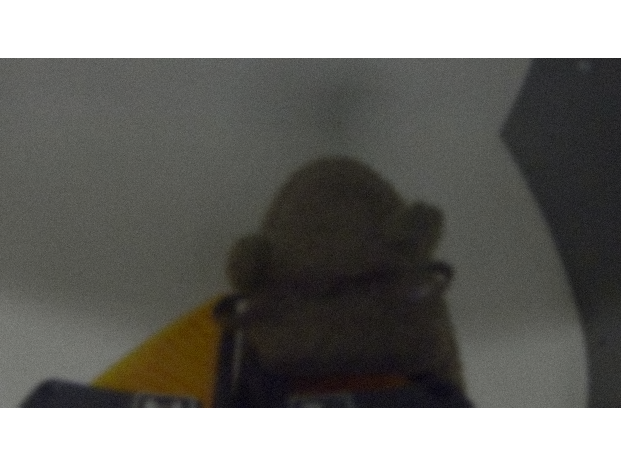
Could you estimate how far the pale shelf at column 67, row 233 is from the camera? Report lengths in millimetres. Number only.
204
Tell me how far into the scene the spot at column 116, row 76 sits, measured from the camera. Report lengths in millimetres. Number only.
223
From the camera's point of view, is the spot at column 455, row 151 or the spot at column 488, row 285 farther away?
spot at column 455, row 151
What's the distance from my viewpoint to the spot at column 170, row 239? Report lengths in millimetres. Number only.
215
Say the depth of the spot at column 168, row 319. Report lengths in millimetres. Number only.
184
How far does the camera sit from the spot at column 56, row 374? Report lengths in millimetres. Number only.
151
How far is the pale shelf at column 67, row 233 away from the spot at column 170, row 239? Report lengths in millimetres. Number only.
73
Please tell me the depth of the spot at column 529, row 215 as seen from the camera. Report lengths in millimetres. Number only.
240
